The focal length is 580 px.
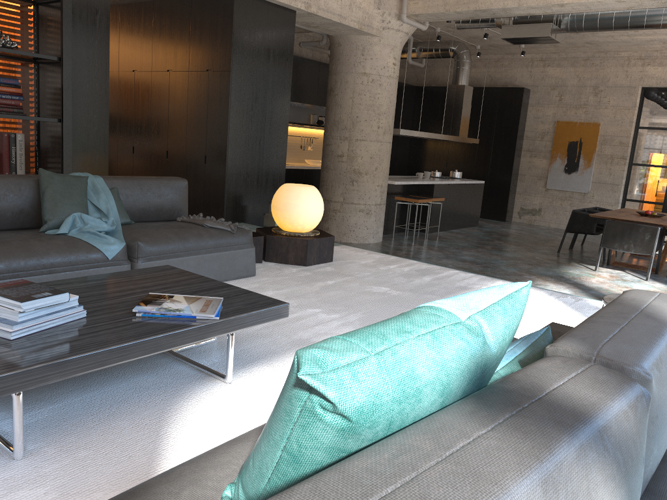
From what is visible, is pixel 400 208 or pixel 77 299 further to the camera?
pixel 400 208

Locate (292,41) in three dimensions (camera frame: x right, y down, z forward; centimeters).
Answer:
(-50, -255, 707)

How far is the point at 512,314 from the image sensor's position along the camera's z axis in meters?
1.01

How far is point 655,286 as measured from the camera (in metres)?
7.55

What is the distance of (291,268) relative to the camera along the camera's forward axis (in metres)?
4.70

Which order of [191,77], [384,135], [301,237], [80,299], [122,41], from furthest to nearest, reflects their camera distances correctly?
[384,135] → [122,41] → [191,77] → [301,237] → [80,299]

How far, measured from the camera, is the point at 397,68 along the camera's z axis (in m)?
8.66

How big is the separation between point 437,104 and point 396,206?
5.59m

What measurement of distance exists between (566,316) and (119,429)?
3.07 metres

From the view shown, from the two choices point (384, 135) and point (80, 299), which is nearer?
point (80, 299)

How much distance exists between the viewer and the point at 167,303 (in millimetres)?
2391

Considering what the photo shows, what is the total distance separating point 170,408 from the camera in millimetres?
2181

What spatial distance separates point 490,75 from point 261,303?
1256 centimetres

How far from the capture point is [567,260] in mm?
8951

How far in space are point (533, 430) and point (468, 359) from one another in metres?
0.15

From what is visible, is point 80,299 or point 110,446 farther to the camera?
point 80,299

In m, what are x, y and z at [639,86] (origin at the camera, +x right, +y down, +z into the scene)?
(6.24, -3.32, 11.77)

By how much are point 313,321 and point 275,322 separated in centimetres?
23

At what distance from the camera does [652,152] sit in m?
11.9

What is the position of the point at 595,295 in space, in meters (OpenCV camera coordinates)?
(3.06, 0.53, 6.74)

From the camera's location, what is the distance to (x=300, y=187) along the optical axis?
16.1 feet

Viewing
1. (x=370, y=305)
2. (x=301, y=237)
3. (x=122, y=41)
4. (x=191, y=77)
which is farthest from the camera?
(x=122, y=41)

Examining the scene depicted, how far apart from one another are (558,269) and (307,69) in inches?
240
